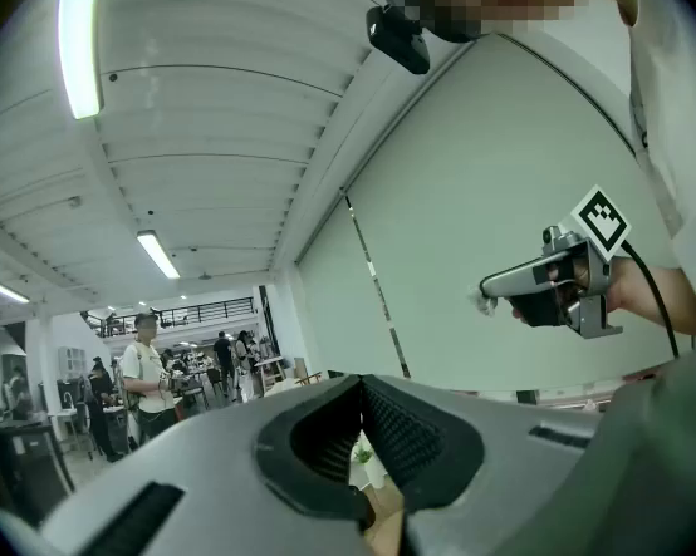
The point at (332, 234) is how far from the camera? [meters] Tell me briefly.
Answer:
Roughly 2.20 m.
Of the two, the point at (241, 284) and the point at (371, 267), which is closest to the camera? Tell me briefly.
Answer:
The point at (371, 267), I think.
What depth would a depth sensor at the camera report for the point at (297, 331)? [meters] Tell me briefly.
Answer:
Its depth is about 3.12 m.
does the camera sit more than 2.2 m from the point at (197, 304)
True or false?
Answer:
True
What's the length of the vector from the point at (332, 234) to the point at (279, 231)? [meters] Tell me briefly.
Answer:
Approximately 1.07 m.
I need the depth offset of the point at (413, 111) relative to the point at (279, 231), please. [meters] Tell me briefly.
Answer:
Roughly -1.69 m.
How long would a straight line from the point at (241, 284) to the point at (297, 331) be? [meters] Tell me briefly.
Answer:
Estimated: 1.70 m.
